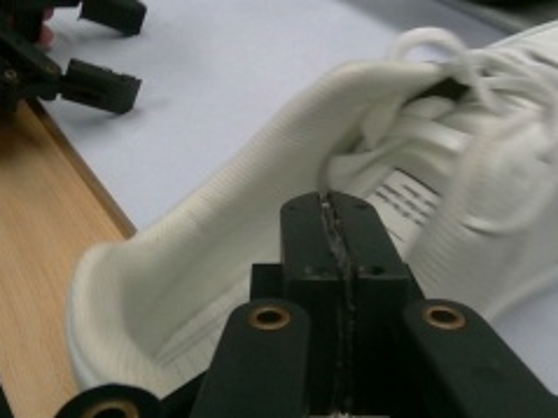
How far is point <66, 398> beyond point <414, 307> as seen from the camera (centimeters)? Number only.
14
Could you figure out which of point <262, 258> and point <87, 66> is farther away?
point <87, 66>
quick q: point <215, 302> under 9 centimetres from the cam? Return a boolean.
false
Along the viewing direction, how far away is point <61, 29> (centimeters)? Number only.
37
What's the depth to point <528, 339> (centimeters)? Number only.
19
Please determine how far apart point <87, 66> and point <61, 29> are. Answer in centimeters. Number only.
12
